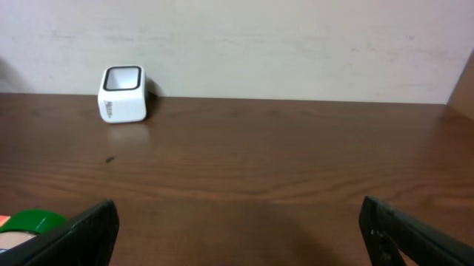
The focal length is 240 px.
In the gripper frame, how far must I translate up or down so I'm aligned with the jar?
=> down by 88 mm
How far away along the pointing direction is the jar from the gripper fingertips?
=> 84 mm
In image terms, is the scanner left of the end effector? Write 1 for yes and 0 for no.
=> 1
